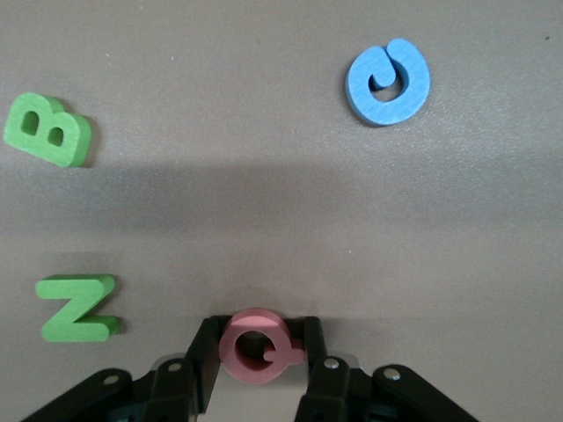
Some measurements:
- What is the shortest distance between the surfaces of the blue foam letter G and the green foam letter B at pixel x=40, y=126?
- roughly 11 cm
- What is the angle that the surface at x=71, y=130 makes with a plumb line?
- roughly 89°
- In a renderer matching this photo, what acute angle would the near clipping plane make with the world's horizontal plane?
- roughly 7°
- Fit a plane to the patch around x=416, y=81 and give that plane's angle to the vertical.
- roughly 86°
